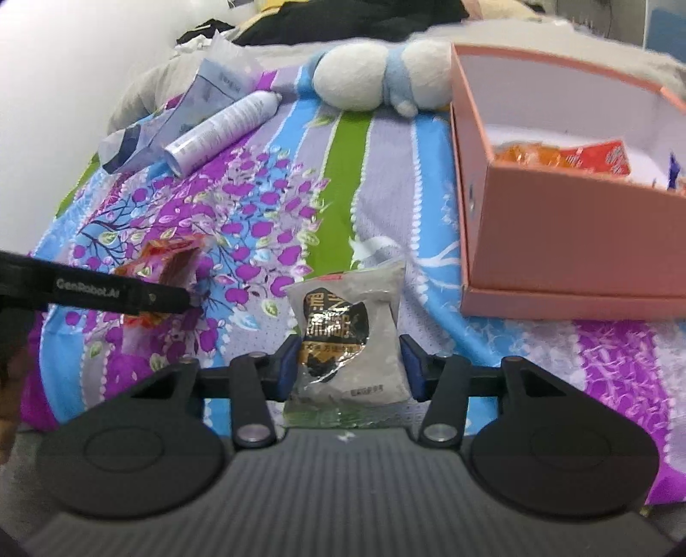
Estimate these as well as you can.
Would the point at (579, 331) be farther from the viewpoint than the point at (126, 33)? Yes or no?
Answer:
No.
What depth would a depth sensor at the camera report for the point at (198, 41)? Roughly is fine.
Answer:
51 inches.
Need to know the nearer one: the point at (127, 54) or the point at (408, 21).
Answer:
The point at (408, 21).
Is the point at (255, 20) more distant from the camera than 50 inches? Yes or no?
Answer:
No.
